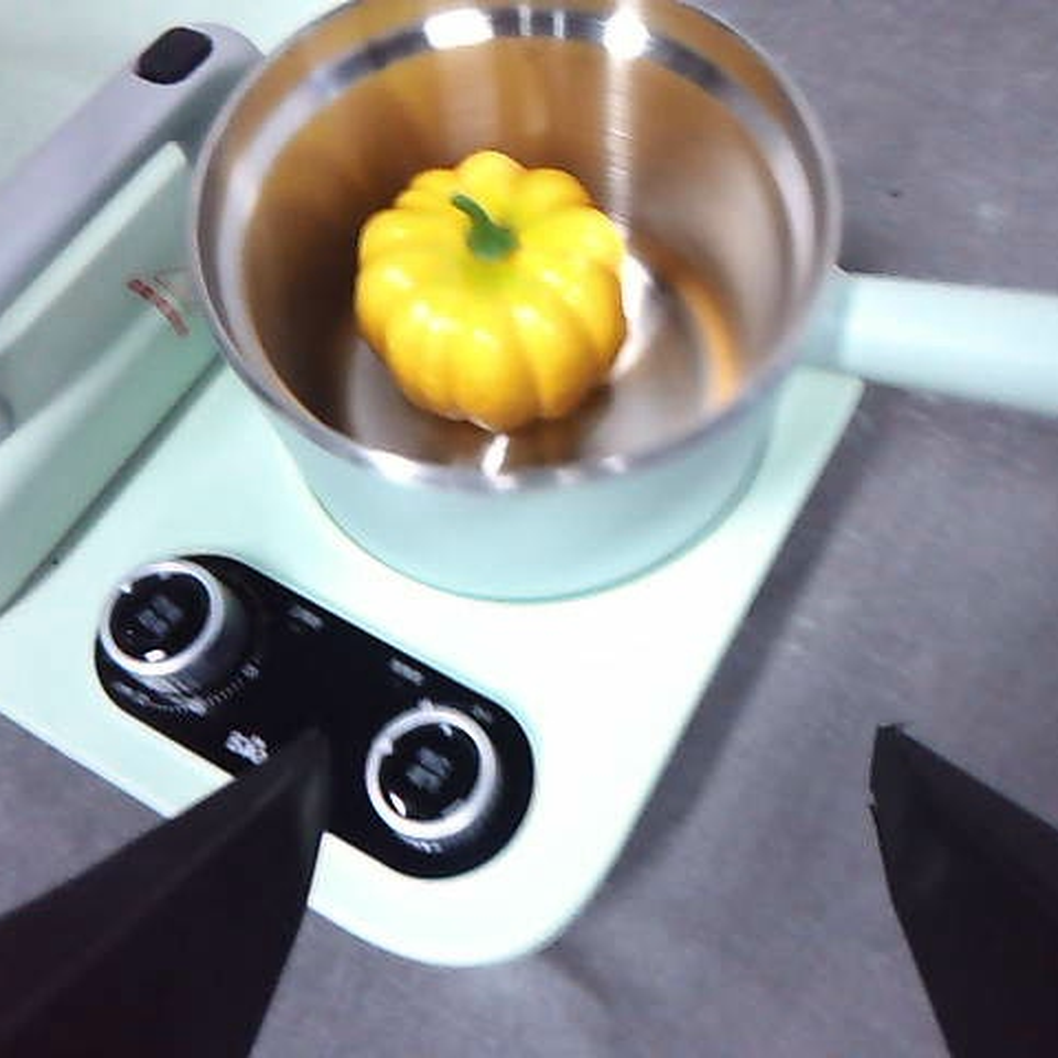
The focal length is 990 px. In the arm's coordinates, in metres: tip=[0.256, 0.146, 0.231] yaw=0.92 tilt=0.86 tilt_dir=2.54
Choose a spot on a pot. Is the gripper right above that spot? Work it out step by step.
Pot: at (646, 98)
Spot straight below the gripper: (629, 938)
Error right in the picture ≈ 0.008 m
Error up in the picture ≈ 0.206 m
Picture right, in the arm's axes = (cos(yaw), sin(yaw)) = (cos(0.92), sin(0.92)) = (0.606, 0.796)
Picture up, in the arm's axes = (-sin(yaw), cos(yaw)) = (-0.796, 0.606)
Move = error right × picture right + error up × picture up = 0.008 × (0.606, 0.796) + 0.206 × (-0.796, 0.606) = (-0.159, 0.131) m
New position = tip + move = (0.256, 0.146) + (-0.159, 0.131) = (0.097, 0.277) m
Length of the move = √((-0.159)² + 0.131²) = 0.206 m
Lined up (within 0.02 m)? 0.206 ≥ 0.02, so no
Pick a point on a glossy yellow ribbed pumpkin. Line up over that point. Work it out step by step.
Glossy yellow ribbed pumpkin: at (488, 303)
Spot straight below the gripper: (629, 938)
Error right in the picture ≈ -0.037 m
Error up in the picture ≈ 0.152 m
Picture right, in the arm's axes = (cos(yaw), sin(yaw)) = (cos(0.92), sin(0.92)) = (0.606, 0.796)
Picture up, in the arm's axes = (-sin(yaw), cos(yaw)) = (-0.796, 0.606)
Move = error right × picture right + error up × picture up = -0.037 × (0.606, 0.796) + 0.152 × (-0.796, 0.606) = (-0.143, 0.063) m
New position = tip + move = (0.256, 0.146) + (-0.143, 0.063) = (0.113, 0.209) m
Length of the move = √((-0.143)² + 0.063²) = 0.156 m
Already lined up (within 0.02 m)? 0.156 ≥ 0.02, so no
